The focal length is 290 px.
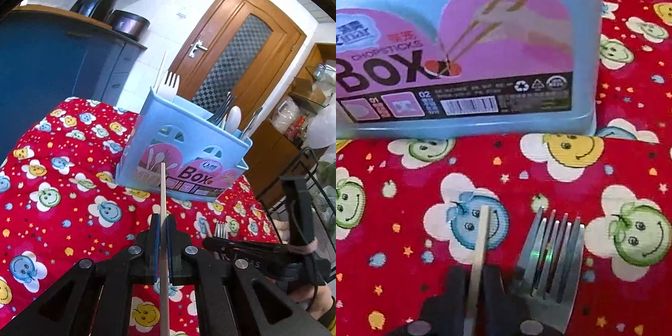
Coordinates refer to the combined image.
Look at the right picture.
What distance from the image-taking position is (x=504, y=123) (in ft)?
0.467

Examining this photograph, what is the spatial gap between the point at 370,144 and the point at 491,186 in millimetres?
80

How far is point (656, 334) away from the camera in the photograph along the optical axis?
9.1cm

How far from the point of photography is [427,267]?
0.120 meters

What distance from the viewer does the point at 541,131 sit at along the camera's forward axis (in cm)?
14.4

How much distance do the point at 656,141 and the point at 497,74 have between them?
0.095 meters

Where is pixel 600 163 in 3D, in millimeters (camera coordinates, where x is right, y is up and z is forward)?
(44, 3, 126)

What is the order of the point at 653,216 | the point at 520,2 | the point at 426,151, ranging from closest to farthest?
the point at 520,2
the point at 653,216
the point at 426,151

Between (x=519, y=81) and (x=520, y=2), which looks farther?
(x=519, y=81)

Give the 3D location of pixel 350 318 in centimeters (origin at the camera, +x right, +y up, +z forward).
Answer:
(-7.4, -7.2, 11.1)

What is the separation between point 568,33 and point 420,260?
0.375 feet

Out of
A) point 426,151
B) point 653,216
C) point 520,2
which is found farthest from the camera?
point 426,151

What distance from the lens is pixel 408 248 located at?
12.5 centimetres

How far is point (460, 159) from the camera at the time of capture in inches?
5.46

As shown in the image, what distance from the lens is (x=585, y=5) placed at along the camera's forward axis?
0.086 metres

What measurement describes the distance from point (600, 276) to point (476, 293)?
0.052 metres

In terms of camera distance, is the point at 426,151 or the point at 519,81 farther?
the point at 426,151

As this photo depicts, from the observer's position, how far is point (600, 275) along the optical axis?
10.9cm

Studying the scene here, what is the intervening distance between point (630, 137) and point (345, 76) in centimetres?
15.2

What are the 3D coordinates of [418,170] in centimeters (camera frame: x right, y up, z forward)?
(-4.2, -0.1, 13.6)

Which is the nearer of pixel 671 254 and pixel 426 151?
pixel 671 254

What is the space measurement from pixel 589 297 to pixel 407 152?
114 millimetres

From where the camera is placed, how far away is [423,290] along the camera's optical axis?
0.115 metres
